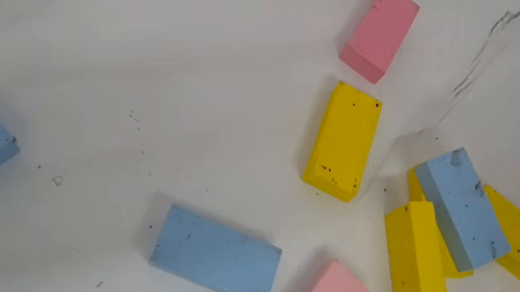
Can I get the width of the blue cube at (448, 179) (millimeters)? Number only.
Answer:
33
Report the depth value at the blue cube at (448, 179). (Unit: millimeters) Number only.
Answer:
272
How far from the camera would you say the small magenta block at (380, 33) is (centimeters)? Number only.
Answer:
31.0
